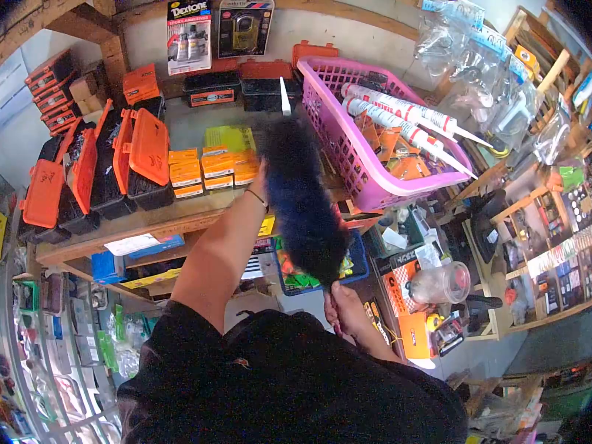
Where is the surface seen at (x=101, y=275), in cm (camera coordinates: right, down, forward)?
(-54.8, 14.9, 45.2)

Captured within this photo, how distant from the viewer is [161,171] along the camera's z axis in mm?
302

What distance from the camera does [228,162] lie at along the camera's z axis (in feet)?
1.179

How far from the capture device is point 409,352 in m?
0.741

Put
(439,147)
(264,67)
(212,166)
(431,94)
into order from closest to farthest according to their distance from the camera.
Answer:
(212,166) < (439,147) < (264,67) < (431,94)

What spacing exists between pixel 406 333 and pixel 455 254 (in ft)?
5.453

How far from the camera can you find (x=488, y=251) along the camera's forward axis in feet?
4.968

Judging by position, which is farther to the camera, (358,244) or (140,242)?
(358,244)

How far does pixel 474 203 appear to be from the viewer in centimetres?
158.6

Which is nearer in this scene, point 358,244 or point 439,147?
point 439,147

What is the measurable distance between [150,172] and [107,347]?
83.2 cm

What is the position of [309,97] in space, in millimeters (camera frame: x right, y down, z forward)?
(34, -299, 489)

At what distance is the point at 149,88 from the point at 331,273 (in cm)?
56.8

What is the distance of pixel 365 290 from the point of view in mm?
1029

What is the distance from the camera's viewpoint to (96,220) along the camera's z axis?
1.023 ft

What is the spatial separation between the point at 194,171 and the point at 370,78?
21.24 inches

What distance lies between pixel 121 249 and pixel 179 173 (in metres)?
0.196

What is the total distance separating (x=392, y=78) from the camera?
517mm

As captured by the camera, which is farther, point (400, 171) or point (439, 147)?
point (439, 147)

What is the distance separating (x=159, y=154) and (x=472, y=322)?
8.849ft

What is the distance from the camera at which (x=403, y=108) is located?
1.382 ft

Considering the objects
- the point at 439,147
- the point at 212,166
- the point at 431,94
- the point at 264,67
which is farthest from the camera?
the point at 431,94

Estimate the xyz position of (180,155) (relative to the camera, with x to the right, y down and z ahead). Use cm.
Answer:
(-19.5, -11.5, 33.8)
